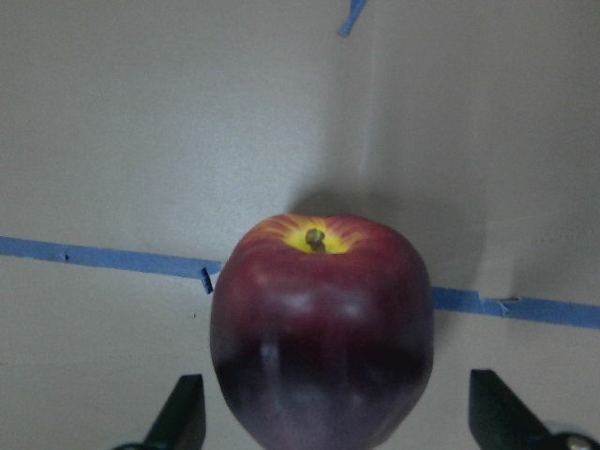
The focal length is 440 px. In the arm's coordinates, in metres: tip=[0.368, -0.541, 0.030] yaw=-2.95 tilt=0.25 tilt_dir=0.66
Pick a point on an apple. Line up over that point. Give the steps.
Apple: pixel (322, 314)
Spot straight below the gripper: (334, 381)
Offset right in the picture ≈ 0.002 m
Offset up in the picture ≈ 0.040 m
Picture right, in the arm's axes = (cos(yaw), sin(yaw)) = (cos(-2.95), sin(-2.95)) = (-0.982, -0.190)
Picture up, in the arm's axes = (-sin(yaw), cos(yaw)) = (0.190, -0.982)
Move = offset right × picture right + offset up × picture up = 0.002 × (-0.982, -0.190) + 0.040 × (0.190, -0.982) = (0.006, -0.040) m
Target = tip + move = (0.368, -0.541) + (0.006, -0.040) = (0.374, -0.581) m
Distance to move = √(0.006² + (-0.040)²) = 0.040 m
Lined up before moving (within 0.02 m)? 0.040 ≥ 0.02, so no
